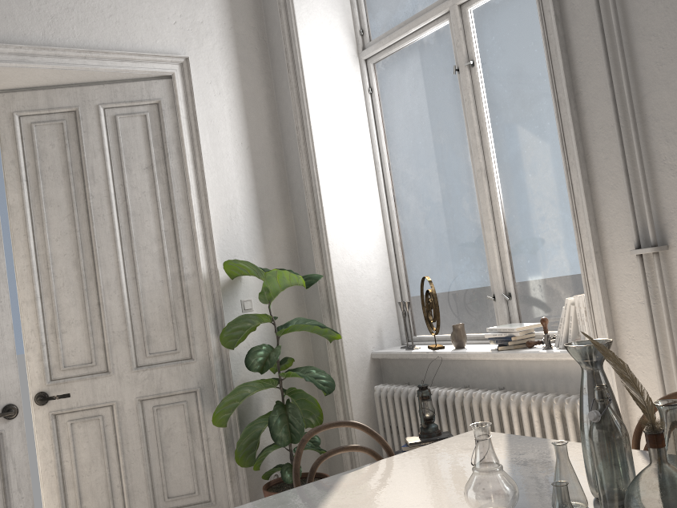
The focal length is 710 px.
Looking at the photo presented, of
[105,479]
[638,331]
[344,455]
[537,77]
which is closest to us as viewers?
[638,331]

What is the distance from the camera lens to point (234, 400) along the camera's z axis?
406 centimetres

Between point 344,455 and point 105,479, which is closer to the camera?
point 105,479

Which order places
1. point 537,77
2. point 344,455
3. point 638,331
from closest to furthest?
point 638,331, point 537,77, point 344,455

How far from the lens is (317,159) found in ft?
14.6

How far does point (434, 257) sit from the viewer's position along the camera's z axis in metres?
4.38

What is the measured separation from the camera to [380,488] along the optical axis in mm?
2115

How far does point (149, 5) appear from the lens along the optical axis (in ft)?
14.1

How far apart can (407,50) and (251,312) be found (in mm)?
1900

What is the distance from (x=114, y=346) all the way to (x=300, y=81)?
6.52ft

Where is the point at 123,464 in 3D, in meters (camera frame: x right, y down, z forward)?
(-1.25, 1.23, 4.13)

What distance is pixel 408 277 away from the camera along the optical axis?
15.1ft

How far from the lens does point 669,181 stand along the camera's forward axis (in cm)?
260

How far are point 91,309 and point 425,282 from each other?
6.67 ft

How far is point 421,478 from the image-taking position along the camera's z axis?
2.16 m

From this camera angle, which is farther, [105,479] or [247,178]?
[247,178]

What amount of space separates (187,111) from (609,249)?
2664mm

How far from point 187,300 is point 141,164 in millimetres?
879

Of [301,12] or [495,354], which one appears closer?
[495,354]

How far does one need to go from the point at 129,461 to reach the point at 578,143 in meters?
3.03

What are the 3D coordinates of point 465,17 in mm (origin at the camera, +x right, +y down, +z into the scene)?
(709, -1319, 3965)

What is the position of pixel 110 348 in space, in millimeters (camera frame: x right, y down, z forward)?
(-1344, 561, 4167)

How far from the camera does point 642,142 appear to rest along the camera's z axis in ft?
8.75
